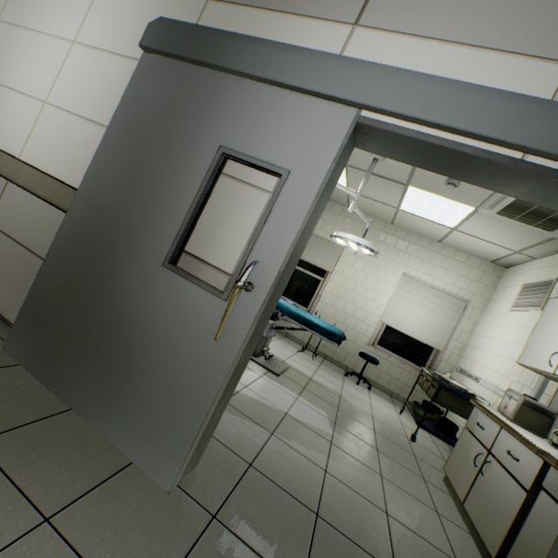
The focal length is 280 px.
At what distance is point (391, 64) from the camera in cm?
142

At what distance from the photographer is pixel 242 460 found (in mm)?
1879

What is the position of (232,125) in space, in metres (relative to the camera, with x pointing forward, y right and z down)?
(1.54, -0.26, -0.84)

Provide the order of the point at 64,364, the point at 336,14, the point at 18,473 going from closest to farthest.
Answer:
1. the point at 18,473
2. the point at 336,14
3. the point at 64,364

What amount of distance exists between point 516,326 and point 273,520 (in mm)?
4476

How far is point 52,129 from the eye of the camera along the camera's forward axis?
2.04 metres

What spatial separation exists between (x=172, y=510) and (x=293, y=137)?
6.32 ft

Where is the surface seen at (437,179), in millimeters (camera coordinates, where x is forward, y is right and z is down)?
(3701, 2099, -1324)

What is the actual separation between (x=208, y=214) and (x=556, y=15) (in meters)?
1.87

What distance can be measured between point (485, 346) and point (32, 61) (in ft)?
21.9

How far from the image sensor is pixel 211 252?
5.16ft

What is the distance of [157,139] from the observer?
167 centimetres

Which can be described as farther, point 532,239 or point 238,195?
point 532,239

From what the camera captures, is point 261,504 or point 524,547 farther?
point 524,547

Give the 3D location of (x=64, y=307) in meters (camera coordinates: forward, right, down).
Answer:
(1.71, -1.31, 0.17)

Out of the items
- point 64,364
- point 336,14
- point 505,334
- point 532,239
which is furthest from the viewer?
point 505,334

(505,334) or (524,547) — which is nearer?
(524,547)

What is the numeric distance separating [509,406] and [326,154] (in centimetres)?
310

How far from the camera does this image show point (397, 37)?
1428 mm

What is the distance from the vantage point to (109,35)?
1.99 metres

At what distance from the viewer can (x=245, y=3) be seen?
171 cm

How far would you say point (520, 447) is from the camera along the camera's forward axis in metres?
2.19

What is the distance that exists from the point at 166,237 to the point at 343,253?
522cm
